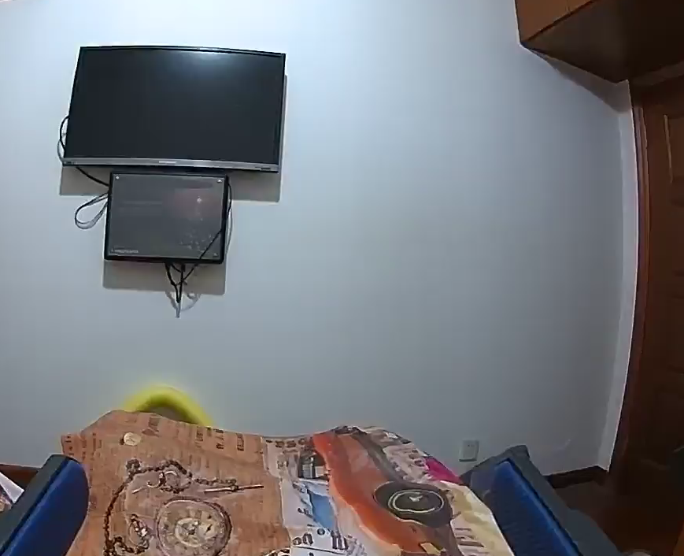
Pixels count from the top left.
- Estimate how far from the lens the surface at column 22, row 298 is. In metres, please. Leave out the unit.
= 1.39
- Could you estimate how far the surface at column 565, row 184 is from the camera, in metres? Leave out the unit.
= 2.01
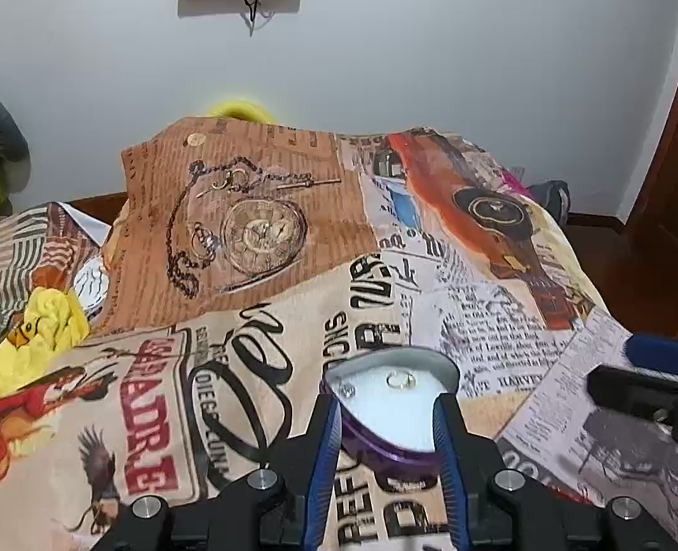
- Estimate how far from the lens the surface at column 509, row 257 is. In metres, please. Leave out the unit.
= 0.62
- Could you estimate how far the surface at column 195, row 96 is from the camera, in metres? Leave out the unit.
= 1.23
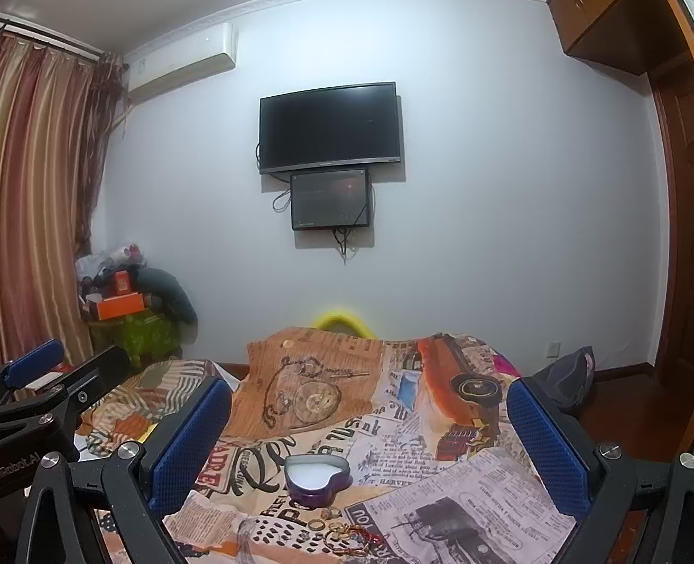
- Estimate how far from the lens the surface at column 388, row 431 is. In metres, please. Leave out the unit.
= 0.60
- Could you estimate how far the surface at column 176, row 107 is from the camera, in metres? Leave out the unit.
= 1.69
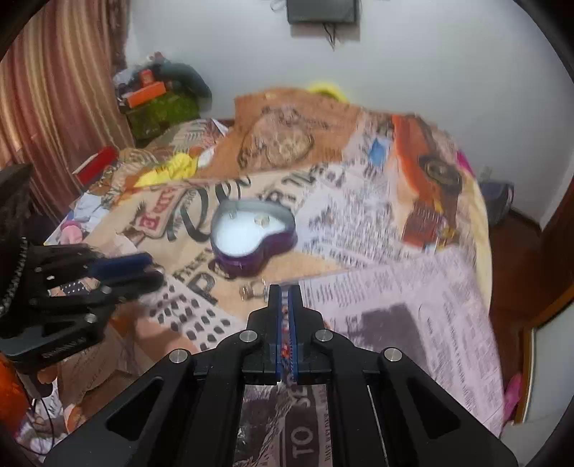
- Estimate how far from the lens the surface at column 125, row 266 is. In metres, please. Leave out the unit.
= 0.15
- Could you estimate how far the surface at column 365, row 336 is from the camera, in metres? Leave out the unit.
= 0.18
